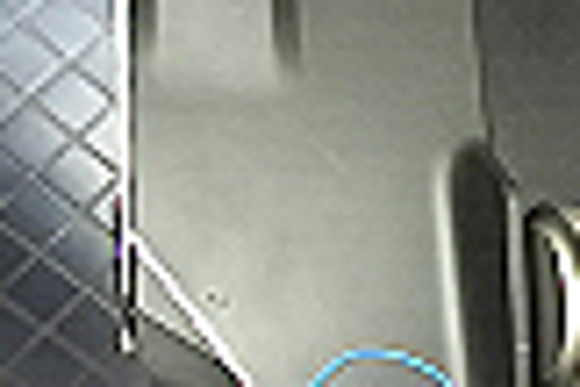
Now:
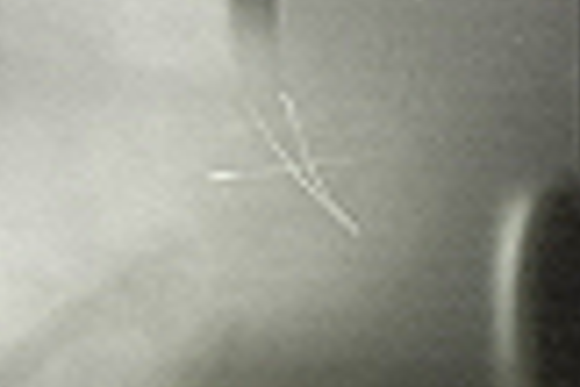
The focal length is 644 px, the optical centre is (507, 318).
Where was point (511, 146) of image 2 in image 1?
[439, 125]
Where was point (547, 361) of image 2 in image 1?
[470, 243]
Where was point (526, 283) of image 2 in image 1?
[454, 201]
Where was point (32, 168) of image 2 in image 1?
[177, 141]
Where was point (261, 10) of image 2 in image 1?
[291, 57]
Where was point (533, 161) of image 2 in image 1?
[453, 132]
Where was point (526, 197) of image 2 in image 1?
[450, 152]
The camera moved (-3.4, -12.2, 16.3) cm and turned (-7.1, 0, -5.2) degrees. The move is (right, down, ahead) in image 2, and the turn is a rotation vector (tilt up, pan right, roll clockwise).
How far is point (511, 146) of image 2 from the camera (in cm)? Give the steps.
In image 1: (439, 125)
Lens distortion: small
Corrected for the turn = (439, 125) rotated by (7.1, 0, 5.2) degrees = (458, 29)
Parallax in y = 29 − 146 = -117 px
Pixels from centre = 29 − 318 = -289 px
Depth = (focal length × move down − pixels from centre × move ahead) ÷ parallax = (644 × (-12.2) − (-289) × 16.3) ÷ (-117) = (-7856.8 − (-4710.7)) ÷ (-117) = -3146.1 ÷ (-117) = 26.9 cm
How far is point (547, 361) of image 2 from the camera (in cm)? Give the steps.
In image 1: (470, 243)
Lens distortion: small
Corrected for the turn = (470, 243) rotated by (7.1, 0, 5.2) degrees = (480, 157)
Parallax in y = 157 − 361 = -204 px
Pixels from centre = 157 − 318 = -161 px
Depth = (focal length × move down − pixels from centre × move ahead) ÷ parallax = (644 × (-12.2) − (-161) × 16.3) ÷ (-204) = (-7856.8 − (-2624.3)) ÷ (-204) = -5232.5 ÷ (-204) = 25.6 cm
